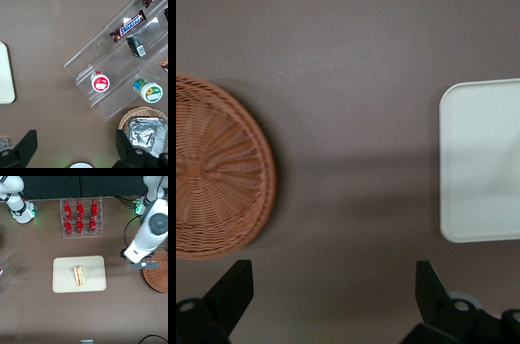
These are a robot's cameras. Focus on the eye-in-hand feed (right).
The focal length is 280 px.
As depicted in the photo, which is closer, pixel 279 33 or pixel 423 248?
pixel 279 33

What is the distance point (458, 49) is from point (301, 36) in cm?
23.8

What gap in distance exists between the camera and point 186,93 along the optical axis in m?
0.429

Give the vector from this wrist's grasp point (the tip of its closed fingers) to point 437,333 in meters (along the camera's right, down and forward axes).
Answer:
(0.034, -0.006, -0.081)

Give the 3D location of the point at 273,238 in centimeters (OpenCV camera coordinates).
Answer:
(-13.4, 12.1, 50.7)

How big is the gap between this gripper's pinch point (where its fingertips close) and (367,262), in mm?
363

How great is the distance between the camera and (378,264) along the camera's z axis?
506 mm

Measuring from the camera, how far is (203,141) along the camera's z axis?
45.7 centimetres

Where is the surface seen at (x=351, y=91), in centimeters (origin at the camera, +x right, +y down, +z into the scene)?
(0.5, -12.6, 43.8)

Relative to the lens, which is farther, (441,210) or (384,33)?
(441,210)

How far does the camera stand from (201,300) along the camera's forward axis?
110 mm

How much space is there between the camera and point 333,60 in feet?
1.407

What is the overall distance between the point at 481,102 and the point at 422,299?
382 millimetres

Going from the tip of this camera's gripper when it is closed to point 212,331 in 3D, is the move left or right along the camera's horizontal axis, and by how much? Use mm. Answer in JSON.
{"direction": "left", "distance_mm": 34}

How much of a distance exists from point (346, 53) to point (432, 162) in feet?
0.715

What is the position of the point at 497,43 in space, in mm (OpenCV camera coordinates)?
(222, -191, 406)

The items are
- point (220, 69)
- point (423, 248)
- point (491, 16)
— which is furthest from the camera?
point (423, 248)

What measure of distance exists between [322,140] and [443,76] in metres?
0.214

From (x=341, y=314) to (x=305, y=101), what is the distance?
1.323 ft

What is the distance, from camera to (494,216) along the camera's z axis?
0.467 meters

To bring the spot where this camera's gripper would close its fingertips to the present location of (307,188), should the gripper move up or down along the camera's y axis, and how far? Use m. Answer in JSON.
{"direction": "up", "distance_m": 0.027}

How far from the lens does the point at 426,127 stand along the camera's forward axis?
442 mm

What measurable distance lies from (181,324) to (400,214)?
0.414m

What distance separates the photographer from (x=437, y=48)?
0.414 m

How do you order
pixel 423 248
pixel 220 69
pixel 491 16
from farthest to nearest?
pixel 423 248 > pixel 220 69 > pixel 491 16

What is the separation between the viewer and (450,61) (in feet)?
1.368

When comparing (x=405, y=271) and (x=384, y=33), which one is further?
(x=405, y=271)
